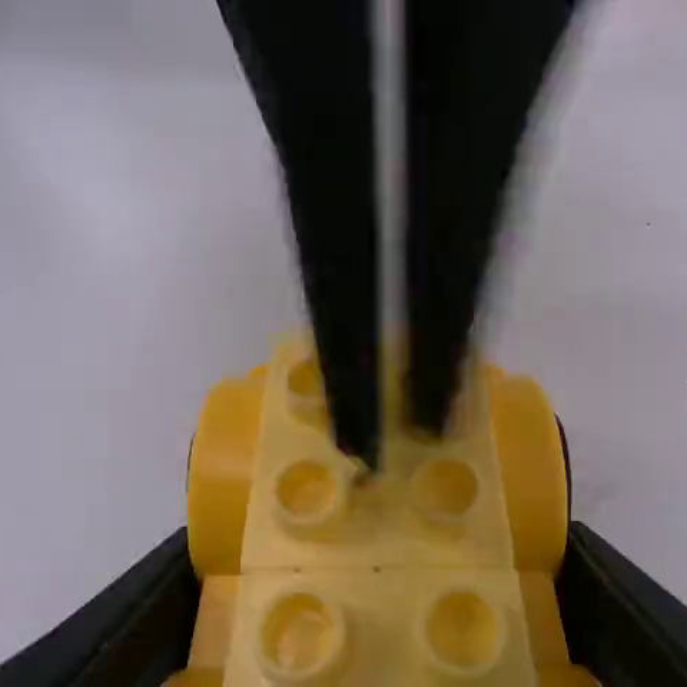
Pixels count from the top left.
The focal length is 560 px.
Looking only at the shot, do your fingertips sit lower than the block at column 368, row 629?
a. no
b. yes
a
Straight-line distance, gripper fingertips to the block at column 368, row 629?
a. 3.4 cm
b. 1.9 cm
a
